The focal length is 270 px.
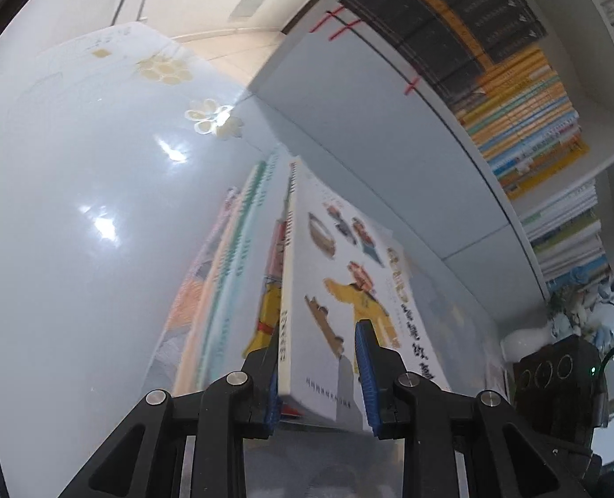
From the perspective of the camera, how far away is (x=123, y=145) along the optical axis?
187mm

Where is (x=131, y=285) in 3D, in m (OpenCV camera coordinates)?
(-0.113, 0.022, 0.149)

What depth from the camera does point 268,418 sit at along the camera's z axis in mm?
68

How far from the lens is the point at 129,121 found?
0.653 ft

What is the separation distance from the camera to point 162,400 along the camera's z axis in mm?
65

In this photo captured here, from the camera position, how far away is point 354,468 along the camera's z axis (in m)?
0.170

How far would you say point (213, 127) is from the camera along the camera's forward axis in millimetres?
271

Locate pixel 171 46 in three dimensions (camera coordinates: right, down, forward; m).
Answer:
(-0.211, -0.307, 0.291)

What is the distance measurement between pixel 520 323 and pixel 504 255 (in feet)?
1.053

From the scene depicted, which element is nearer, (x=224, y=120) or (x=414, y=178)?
(x=224, y=120)

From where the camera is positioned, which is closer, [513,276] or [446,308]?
[446,308]

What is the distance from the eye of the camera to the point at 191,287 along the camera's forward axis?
0.176 m

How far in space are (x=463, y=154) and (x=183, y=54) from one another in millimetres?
455

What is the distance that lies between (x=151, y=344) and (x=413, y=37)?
0.430 meters

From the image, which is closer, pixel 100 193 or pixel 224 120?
pixel 100 193

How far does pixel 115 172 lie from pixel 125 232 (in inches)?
2.24

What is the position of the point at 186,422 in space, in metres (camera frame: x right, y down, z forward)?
(-0.036, 0.051, 0.063)

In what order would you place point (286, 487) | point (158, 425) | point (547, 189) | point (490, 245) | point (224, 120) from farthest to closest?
point (490, 245), point (547, 189), point (224, 120), point (286, 487), point (158, 425)

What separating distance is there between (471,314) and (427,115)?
42.6 centimetres

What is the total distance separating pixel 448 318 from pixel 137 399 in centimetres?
45.3

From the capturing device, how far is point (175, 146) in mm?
225

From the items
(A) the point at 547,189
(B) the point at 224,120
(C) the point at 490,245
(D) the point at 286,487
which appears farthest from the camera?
(C) the point at 490,245

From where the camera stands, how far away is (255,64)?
2152 millimetres
